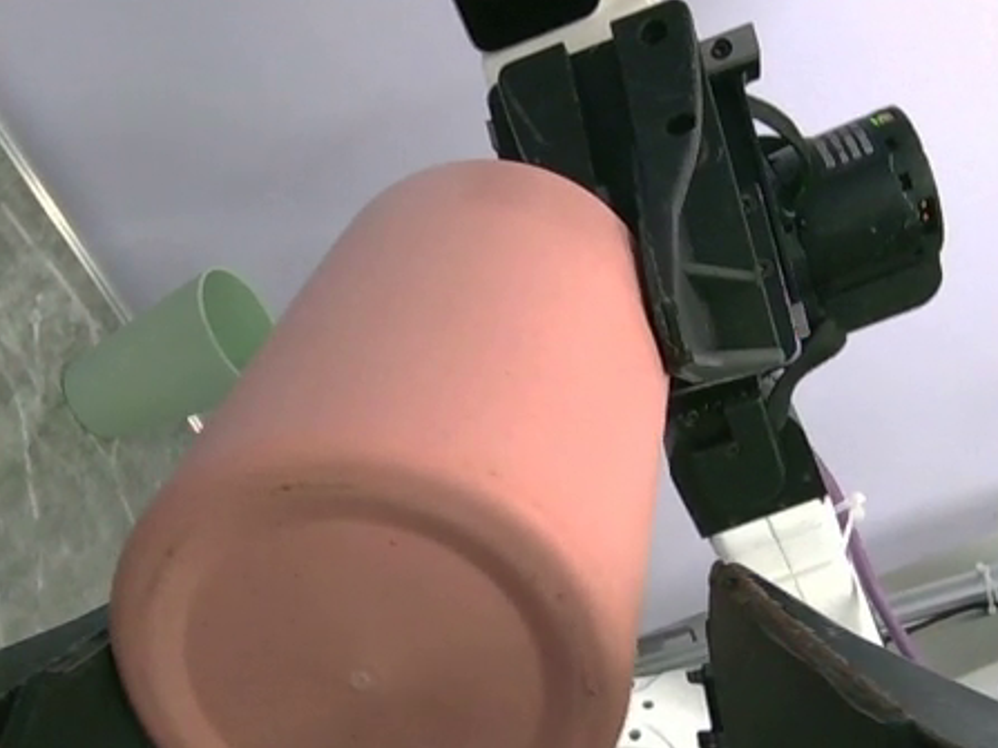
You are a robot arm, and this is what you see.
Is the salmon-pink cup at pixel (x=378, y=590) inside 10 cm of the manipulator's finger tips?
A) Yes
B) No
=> A)
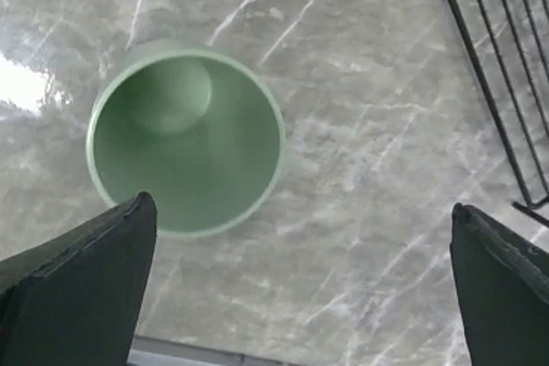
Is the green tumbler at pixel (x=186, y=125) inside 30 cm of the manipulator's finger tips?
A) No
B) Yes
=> B)
